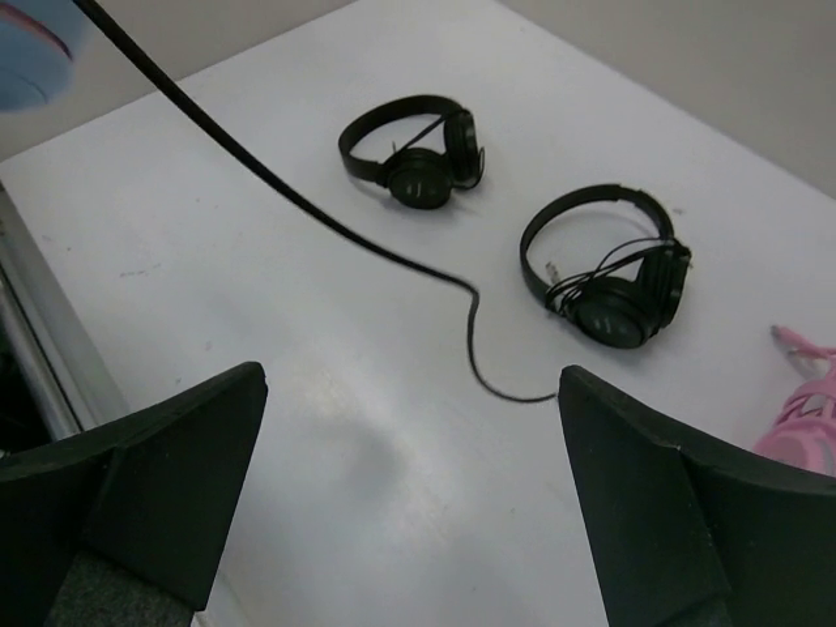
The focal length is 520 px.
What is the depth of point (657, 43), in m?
0.61
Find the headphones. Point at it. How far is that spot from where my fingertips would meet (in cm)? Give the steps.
Where the fingertips would meet: at (409, 375), depth ≈ 14.9 cm
Headphones: at (422, 176), depth ≈ 51.2 cm
Forward = object depth − fingertip depth = 51.2 − 14.9 = 36.3 cm
Right of the fingertips ≈ -0.1 cm
Down from the fingertips ≈ -15.2 cm
Total distance = √(forward² + right² + down²) = √(36.3² + (-0.1)² + (-15.2)²) = 39.4 cm
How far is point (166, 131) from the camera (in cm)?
63.0
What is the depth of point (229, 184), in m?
0.58
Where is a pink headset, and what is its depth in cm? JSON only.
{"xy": [800, 440], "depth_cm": 33.9}
